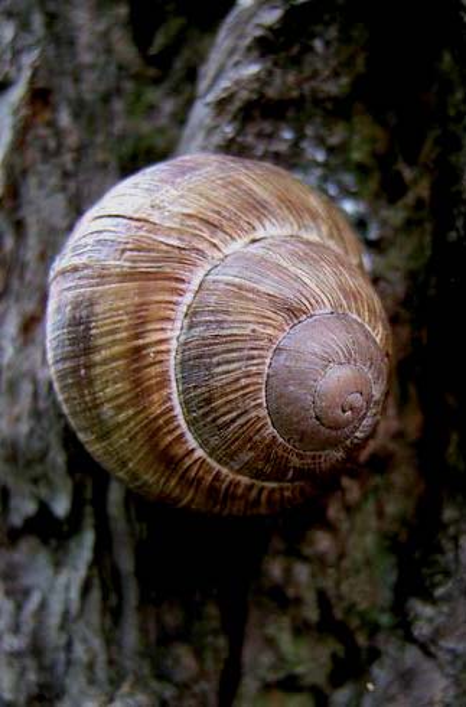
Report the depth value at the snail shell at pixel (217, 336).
141 millimeters
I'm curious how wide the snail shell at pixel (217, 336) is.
36 millimeters
